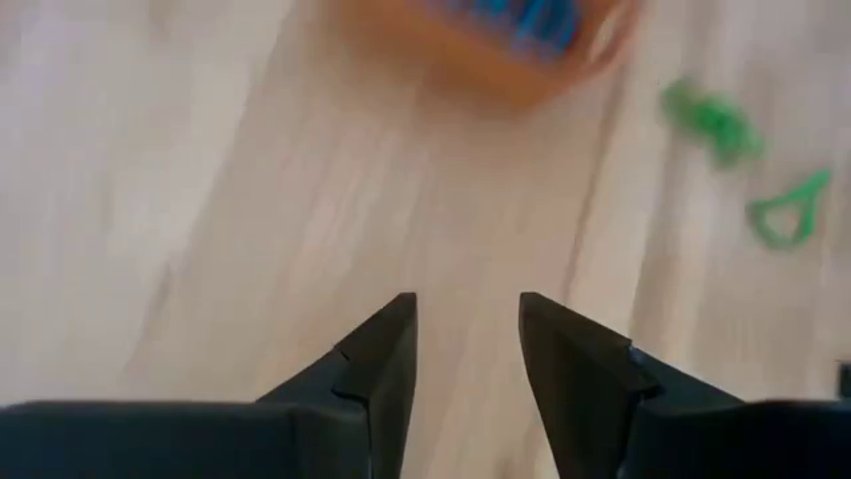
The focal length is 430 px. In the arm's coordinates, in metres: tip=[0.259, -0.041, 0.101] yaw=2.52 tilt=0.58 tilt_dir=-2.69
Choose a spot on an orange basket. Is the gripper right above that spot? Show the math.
Orange basket: at (468, 48)
Spot straight below the gripper: (385, 314)
Gap right in the image ≈ 0.028 m
Gap up in the image ≈ 0.122 m
Image right, in the arm's axes = (cos(yaw), sin(yaw)) = (cos(2.52), sin(2.52)) = (-0.813, 0.582)
Image up, in the arm's axes = (-sin(yaw), cos(yaw)) = (-0.582, -0.813)
Move = gap right × image right + gap up × image up = 0.028 × (-0.813, 0.582) + 0.122 × (-0.582, -0.813) = (-0.094, -0.083) m
Goal = tip + move = (0.259, -0.041) + (-0.094, -0.083) = (0.165, -0.124) m
Distance to move = √((-0.094)² + (-0.083)²) = 0.125 m
Lined up (within 0.02 m)? 0.125 ≥ 0.02, so no
